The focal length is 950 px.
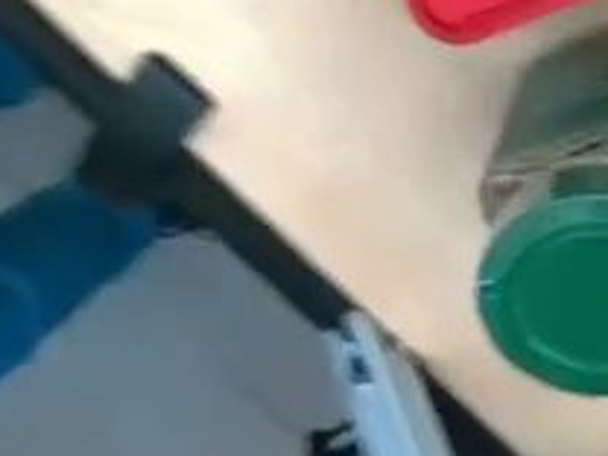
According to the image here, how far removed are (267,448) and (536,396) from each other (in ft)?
3.856

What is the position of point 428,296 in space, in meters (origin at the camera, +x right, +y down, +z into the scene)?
(0.041, 0.023, 0.308)

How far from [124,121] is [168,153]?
0.016 meters

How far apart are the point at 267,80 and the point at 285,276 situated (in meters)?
0.068

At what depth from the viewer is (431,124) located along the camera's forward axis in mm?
280

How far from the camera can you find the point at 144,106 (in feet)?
0.987

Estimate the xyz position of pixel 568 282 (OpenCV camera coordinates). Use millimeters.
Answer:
(48, 10, 171)

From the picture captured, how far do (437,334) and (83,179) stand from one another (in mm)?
128

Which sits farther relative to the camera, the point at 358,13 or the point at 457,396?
the point at 457,396

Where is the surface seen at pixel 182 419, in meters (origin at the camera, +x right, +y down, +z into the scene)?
(-0.188, 0.302, 1.479)

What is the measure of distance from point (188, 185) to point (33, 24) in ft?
0.222

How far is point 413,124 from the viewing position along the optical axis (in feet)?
0.925

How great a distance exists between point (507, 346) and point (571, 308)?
0.051 feet

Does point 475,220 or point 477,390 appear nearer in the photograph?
point 475,220

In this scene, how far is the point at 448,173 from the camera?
28.6 centimetres

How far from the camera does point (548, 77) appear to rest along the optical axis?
0.240 m

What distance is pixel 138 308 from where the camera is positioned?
1.397 metres

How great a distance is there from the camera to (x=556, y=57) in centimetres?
25.6

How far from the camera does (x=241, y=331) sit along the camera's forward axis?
135.3 centimetres

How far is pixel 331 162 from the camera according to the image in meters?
0.297
